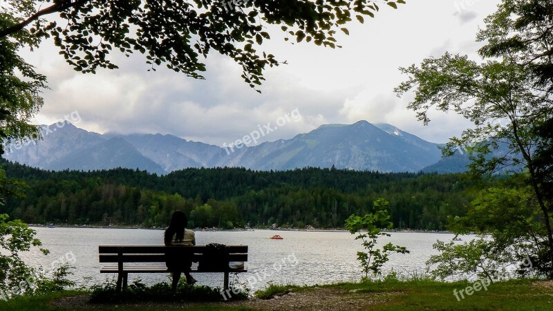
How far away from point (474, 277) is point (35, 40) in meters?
34.4

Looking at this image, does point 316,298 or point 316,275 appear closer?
point 316,298

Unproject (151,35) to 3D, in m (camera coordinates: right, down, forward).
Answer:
(-2.59, -2.49, 8.46)

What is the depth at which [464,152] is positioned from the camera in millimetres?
20406

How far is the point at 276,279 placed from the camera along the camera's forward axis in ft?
114

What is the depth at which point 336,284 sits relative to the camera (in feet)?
53.2

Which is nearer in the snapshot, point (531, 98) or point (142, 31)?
point (142, 31)

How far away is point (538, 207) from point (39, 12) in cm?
2026

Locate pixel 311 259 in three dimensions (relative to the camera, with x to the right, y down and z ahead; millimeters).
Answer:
(5087, 15161, 59438)

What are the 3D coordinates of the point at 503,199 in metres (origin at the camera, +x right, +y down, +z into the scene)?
(10.21, 1.97, 18.34)

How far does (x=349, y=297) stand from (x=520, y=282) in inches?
296

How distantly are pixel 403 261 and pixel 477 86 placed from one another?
46.4 meters

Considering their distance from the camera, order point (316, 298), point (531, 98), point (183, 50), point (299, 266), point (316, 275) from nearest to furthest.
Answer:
point (183, 50), point (316, 298), point (531, 98), point (316, 275), point (299, 266)

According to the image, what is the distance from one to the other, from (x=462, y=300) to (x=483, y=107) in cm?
1014

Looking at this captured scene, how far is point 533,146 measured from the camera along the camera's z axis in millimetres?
18188

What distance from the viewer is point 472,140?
1902 cm

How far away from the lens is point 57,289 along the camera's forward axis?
17.8 meters

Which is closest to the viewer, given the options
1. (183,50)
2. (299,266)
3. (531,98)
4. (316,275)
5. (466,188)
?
(183,50)

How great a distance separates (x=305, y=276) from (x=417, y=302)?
27806 millimetres

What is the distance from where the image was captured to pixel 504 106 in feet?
59.1

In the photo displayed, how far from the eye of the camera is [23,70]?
14.5 m

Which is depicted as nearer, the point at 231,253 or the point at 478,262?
the point at 231,253

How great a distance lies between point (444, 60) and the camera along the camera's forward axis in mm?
18438
